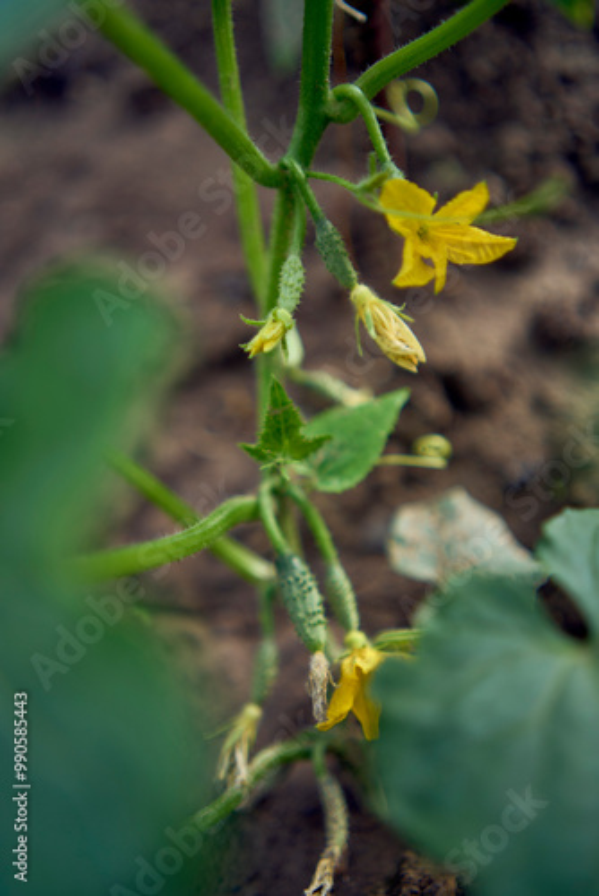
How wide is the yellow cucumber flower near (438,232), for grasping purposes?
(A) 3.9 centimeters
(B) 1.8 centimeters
A
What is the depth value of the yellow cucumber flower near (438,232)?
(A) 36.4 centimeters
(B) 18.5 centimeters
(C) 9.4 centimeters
A
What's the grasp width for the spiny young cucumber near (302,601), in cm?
1.2 centimeters
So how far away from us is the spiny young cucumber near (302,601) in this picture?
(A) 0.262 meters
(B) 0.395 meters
B
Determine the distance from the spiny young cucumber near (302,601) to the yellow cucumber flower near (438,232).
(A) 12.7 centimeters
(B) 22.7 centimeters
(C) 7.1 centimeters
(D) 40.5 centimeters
A
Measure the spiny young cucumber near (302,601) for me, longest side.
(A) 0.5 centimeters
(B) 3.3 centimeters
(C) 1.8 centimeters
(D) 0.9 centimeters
B
